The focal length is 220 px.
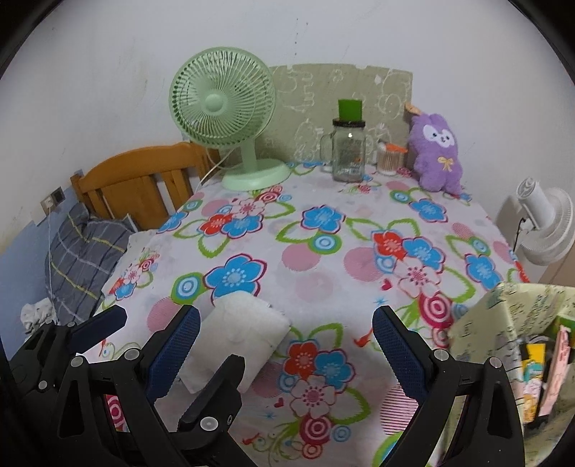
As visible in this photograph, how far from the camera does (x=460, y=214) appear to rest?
352 mm

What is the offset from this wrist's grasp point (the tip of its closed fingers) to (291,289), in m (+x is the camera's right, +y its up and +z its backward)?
(0.006, -0.016, -0.136)

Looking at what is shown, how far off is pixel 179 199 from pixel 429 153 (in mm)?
799

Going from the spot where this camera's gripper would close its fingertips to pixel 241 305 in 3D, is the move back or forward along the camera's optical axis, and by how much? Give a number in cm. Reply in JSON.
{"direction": "forward", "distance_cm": 8.3}

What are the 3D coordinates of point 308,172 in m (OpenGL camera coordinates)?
(0.058, 0.187, -0.540)

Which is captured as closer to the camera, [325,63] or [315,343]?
[315,343]

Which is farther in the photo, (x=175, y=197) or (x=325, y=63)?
(x=175, y=197)

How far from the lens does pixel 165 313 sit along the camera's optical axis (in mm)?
249

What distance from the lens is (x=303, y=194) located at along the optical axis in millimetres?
447

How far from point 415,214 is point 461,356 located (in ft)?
0.943

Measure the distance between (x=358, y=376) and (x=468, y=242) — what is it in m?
0.305

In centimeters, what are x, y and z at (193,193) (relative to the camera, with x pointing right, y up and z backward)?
(-33.6, 19.4, -74.4)

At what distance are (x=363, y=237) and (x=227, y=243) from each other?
0.213 m

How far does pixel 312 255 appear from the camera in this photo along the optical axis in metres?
0.308

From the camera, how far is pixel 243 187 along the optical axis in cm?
49.0

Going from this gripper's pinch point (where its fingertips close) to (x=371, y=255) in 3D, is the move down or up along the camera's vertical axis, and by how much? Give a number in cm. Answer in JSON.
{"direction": "up", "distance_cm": 2.4}

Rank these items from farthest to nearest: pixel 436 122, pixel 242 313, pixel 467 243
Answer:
pixel 436 122 > pixel 467 243 > pixel 242 313

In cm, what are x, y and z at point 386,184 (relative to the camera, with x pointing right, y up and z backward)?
(23.3, 14.2, -45.9)

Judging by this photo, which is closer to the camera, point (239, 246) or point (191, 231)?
point (239, 246)

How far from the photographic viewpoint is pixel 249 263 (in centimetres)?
30.7

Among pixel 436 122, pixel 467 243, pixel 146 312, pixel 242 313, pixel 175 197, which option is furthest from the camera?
pixel 175 197

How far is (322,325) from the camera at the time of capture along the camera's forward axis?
224mm

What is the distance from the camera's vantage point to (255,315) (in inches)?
8.20

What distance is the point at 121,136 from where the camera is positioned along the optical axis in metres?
0.611

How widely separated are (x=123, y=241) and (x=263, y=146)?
0.656 meters

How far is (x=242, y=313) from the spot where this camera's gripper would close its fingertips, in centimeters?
9.3

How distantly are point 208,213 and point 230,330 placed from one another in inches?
11.80
